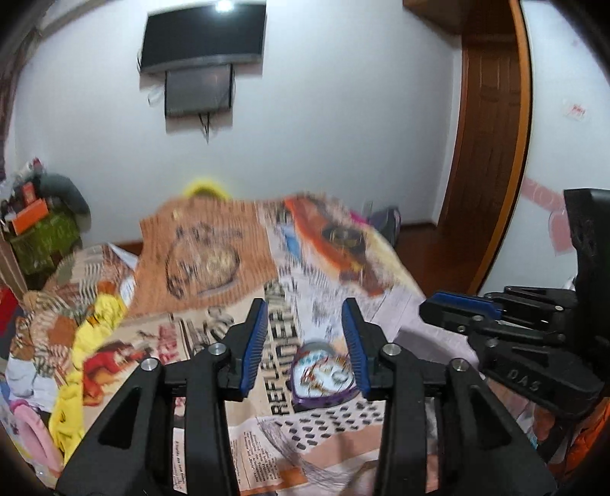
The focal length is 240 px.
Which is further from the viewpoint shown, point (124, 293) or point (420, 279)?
point (420, 279)

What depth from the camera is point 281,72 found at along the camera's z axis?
3.688 feet

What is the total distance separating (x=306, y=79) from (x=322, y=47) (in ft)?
0.88

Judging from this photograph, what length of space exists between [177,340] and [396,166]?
6.073 feet

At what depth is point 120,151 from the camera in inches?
39.65

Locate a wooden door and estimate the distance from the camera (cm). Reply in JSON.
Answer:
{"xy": [487, 152], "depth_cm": 135.2}

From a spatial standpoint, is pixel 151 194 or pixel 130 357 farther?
pixel 151 194

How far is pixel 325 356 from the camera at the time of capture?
11.87 inches

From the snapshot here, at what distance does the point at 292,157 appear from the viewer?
1.43m

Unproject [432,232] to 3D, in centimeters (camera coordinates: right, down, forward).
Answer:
(126.9, -13.3, 209.5)

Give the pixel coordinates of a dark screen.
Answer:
(201, 34)

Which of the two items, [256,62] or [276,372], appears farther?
[256,62]

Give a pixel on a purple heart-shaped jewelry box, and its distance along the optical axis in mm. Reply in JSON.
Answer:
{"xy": [324, 375], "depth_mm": 272}

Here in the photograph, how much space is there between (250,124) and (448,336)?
4.569 feet

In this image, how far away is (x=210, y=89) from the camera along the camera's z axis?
99.8 cm

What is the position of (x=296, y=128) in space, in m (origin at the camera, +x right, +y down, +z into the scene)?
(-0.059, -0.734, 1.340)

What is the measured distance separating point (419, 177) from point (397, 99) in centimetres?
72.7

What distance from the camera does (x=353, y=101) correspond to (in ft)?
4.42

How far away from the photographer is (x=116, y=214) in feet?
3.85

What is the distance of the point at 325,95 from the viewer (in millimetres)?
1274
